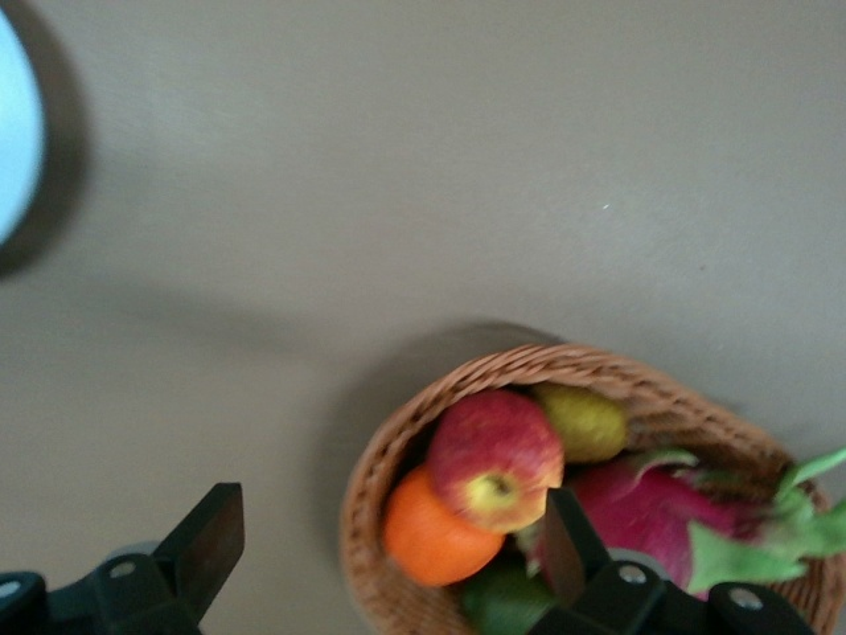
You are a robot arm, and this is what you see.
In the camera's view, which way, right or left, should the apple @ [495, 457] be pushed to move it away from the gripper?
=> right
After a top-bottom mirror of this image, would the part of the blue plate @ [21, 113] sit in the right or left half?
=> left
